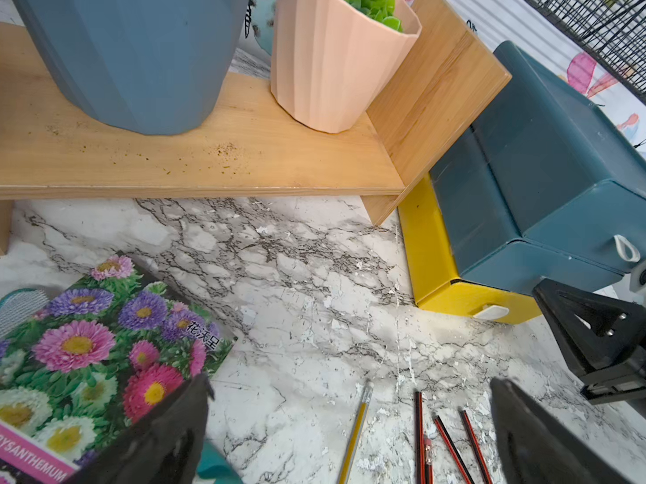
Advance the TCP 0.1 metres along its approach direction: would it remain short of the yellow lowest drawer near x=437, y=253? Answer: Yes
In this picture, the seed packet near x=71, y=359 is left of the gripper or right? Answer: Left
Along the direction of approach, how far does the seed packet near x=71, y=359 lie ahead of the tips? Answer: Around 6.7 centimetres
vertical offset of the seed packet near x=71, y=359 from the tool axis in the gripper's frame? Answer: 6.4 centimetres down
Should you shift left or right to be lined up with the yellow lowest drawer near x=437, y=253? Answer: Right
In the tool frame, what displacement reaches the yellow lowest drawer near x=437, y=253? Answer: 10.1 centimetres to the right, then 8.8 centimetres down, then 22.1 centimetres forward
